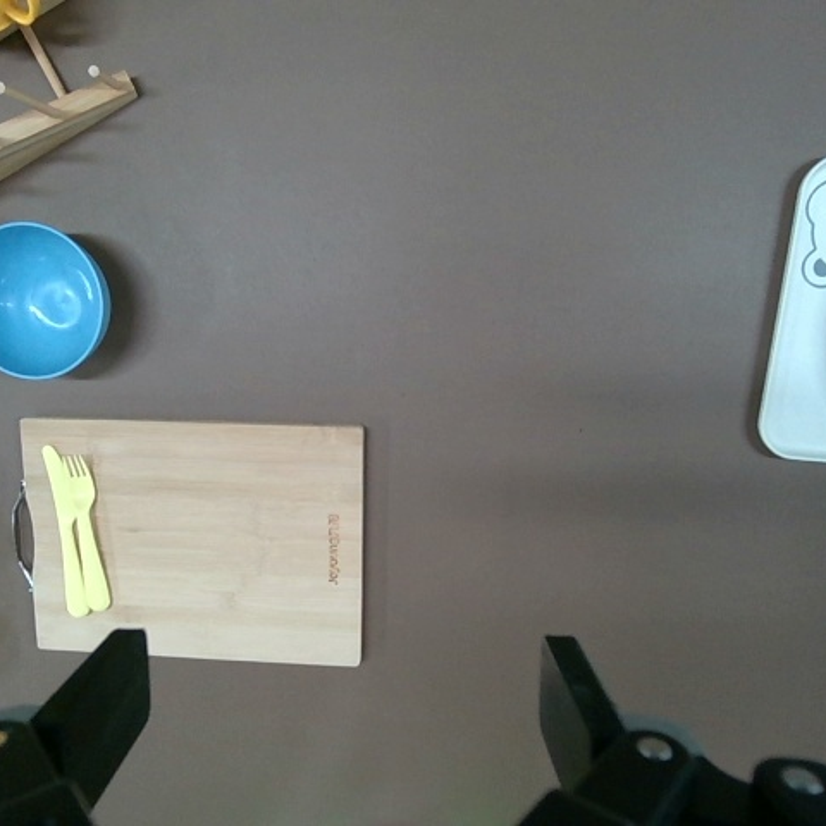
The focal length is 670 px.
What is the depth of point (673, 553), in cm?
63.3
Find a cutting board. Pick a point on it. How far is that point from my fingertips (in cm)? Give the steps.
Where the fingertips would meet: pixel (345, 672), depth ~ 16.4 cm
Cutting board: pixel (228, 523), depth ~ 64.0 cm
Forward = object depth - fingertip depth = 64.0 - 16.4 = 47.6 cm
Right of the fingertips ~ -14.3 cm
Down from the fingertips ~ 3.7 cm
Distance = sqrt(forward**2 + right**2 + down**2) = sqrt(47.6**2 + (-14.3)**2 + 3.7**2) = 49.8 cm
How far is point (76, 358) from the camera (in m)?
0.599
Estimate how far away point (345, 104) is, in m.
0.584
